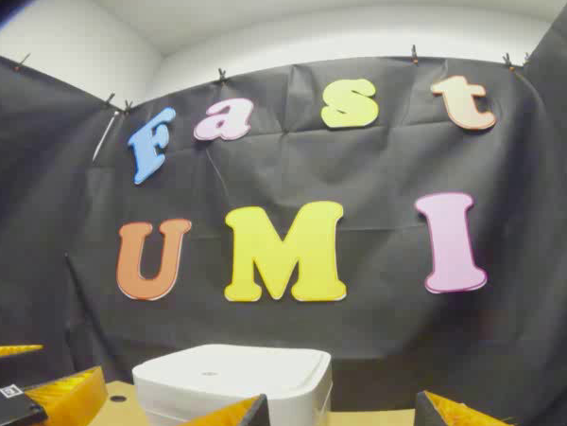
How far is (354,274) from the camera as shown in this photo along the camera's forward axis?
2.467 feet

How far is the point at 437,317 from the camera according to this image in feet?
2.08

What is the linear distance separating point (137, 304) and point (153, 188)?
1.526 ft

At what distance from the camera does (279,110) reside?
1.05m

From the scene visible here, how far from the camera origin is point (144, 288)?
0.91m

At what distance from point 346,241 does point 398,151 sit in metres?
0.36

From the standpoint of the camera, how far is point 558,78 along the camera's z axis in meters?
0.55

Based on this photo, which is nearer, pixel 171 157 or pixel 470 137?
pixel 470 137

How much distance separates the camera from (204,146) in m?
1.07

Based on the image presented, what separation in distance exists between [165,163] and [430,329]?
43.00 inches

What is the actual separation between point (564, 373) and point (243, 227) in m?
1.09

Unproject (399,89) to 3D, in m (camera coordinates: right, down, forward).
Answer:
(0.380, -0.526, 0.950)

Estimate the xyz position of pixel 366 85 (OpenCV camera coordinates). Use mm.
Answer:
(269, -545, 993)

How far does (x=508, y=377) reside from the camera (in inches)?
20.33

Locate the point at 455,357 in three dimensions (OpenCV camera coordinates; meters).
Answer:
(0.432, 0.412, 0.593)

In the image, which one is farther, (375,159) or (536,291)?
(375,159)

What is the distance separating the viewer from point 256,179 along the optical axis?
3.078ft

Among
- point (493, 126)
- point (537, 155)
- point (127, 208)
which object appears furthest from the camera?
point (127, 208)

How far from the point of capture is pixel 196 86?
1229 mm

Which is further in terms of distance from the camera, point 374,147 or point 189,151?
point 189,151

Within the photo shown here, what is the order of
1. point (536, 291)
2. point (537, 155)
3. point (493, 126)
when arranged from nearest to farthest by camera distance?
point (536, 291)
point (537, 155)
point (493, 126)

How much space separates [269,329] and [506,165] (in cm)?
86.7

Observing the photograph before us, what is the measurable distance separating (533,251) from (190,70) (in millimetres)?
2027
